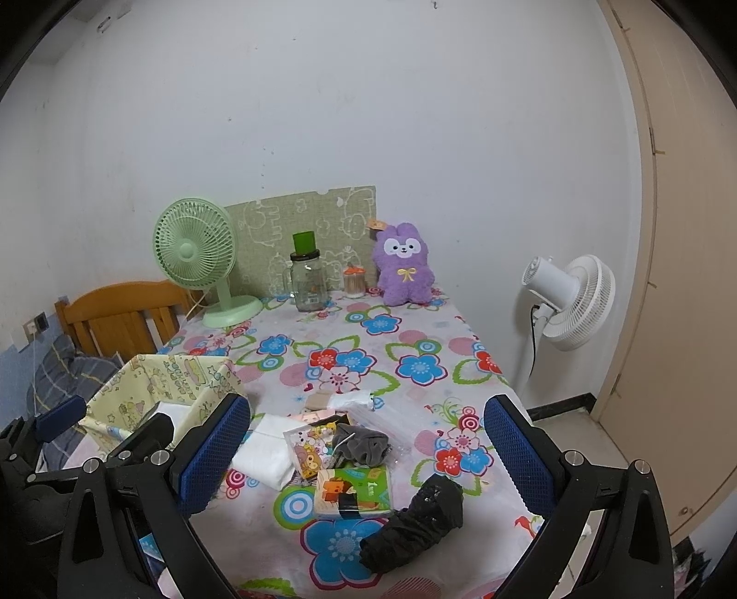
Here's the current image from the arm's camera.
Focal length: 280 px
Which is at a greater distance from the camera, the black cloth seen at (414,520) or the green packet seen at (354,493)?
the green packet

Which is at a greater distance from the camera, the grey scrunchie seen at (363,444) or the white floor fan seen at (571,300)?
the white floor fan

Which is at a greater distance from the camera, the cartoon-print tissue pack seen at (308,449) or the surface at (282,420)?
the surface at (282,420)

Which is at a greater distance from the camera, the surface at (304,132) or the surface at (545,357)?
the surface at (545,357)

Which is at a greater distance from the camera, the surface at (530,331) or the surface at (380,318)?
the surface at (530,331)

Which is at a greater distance from the camera, the surface at (156,343) or the surface at (307,399)?
the surface at (156,343)

